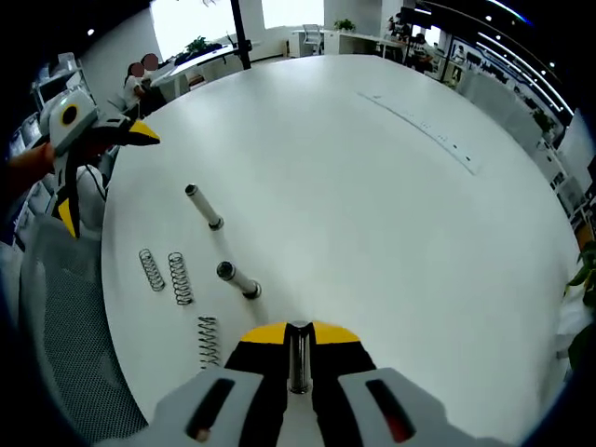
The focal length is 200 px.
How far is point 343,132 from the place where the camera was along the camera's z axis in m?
0.262

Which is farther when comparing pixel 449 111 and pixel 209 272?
pixel 449 111

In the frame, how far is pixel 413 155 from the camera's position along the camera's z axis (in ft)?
0.774

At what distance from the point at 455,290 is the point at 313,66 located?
69.6 centimetres

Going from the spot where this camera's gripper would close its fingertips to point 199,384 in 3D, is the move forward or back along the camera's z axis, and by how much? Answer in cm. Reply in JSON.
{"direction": "back", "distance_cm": 7.9}

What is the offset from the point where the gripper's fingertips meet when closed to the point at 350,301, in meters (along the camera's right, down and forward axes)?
(0.037, -0.004, 0.027)

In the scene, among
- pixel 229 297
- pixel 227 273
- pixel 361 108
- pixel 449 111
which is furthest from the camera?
pixel 449 111

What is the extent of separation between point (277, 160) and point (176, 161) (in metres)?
0.176

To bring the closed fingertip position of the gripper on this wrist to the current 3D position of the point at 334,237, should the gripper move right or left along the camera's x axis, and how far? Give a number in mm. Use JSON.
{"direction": "right", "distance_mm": 27}

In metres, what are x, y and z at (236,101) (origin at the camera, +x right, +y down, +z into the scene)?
(-0.145, -0.290, 0.350)

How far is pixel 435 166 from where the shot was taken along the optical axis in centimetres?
22.7

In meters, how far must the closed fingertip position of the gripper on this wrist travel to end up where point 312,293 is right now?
0.034

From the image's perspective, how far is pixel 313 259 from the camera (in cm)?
17.2

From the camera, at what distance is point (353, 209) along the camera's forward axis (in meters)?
0.195

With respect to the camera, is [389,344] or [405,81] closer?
[389,344]

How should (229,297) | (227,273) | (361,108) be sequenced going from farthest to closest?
(361,108) > (229,297) > (227,273)

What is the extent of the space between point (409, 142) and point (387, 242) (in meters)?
0.188

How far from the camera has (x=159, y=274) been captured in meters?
0.168

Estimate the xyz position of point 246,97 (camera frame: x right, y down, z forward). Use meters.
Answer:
(-0.124, -0.302, 0.356)

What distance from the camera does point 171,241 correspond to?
0.187m

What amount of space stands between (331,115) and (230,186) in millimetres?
210

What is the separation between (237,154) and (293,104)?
16.5 centimetres

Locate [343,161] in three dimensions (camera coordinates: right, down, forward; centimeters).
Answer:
(5.2, -8.7, 23.0)

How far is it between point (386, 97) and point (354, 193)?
1.066ft

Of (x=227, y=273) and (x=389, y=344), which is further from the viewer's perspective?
(x=389, y=344)

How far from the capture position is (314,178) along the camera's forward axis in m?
0.218

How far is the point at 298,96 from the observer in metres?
0.337
